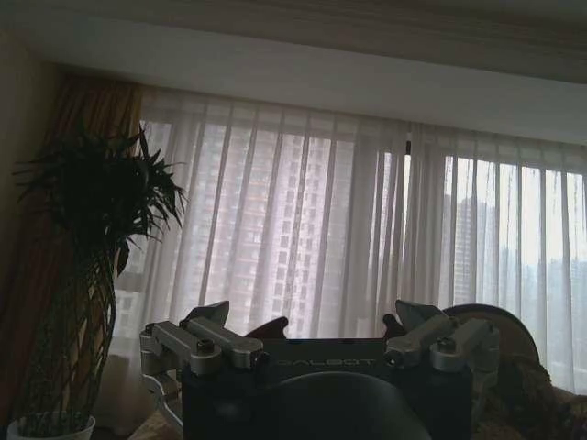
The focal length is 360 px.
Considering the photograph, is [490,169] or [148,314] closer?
[148,314]

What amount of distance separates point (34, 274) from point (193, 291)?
0.945m

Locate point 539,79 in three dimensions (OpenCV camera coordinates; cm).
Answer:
(124.7, -74.2, 183.8)

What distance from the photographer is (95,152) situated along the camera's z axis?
5.431ft

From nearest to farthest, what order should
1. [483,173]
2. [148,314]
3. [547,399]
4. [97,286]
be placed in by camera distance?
[547,399] → [97,286] → [148,314] → [483,173]

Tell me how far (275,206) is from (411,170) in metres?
1.042

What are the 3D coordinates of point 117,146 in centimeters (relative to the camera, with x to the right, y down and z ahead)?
(-87.7, -38.5, 177.6)

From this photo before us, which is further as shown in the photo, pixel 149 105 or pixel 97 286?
pixel 149 105

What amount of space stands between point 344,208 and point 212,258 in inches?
38.44

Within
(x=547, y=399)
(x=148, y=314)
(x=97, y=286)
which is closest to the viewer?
(x=547, y=399)

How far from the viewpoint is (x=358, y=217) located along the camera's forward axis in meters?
2.565

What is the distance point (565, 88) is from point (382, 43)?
3.303ft

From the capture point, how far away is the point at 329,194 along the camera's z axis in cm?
257.0

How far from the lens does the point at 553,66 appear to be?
6.025 feet

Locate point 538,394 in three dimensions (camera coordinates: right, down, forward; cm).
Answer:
(104.5, 73.3, 154.5)

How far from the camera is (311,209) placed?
2548 mm

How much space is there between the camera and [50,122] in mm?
2358

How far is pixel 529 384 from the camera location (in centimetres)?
156.0

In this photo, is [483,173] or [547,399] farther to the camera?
[483,173]

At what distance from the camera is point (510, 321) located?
188.4 centimetres

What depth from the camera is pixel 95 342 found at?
2217mm

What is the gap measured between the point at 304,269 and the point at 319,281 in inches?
5.39

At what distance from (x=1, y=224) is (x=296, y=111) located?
1.999 meters
